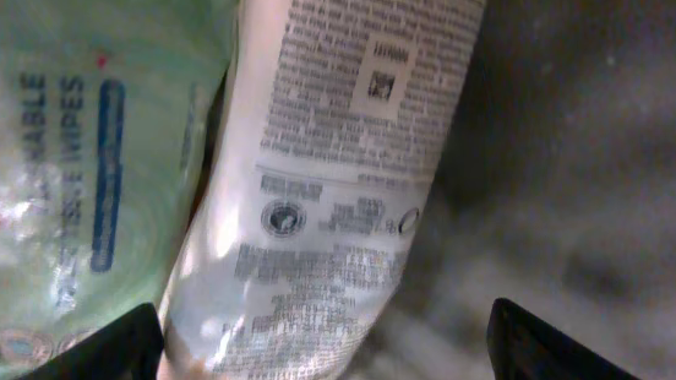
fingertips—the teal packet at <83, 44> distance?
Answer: around 0.079 m
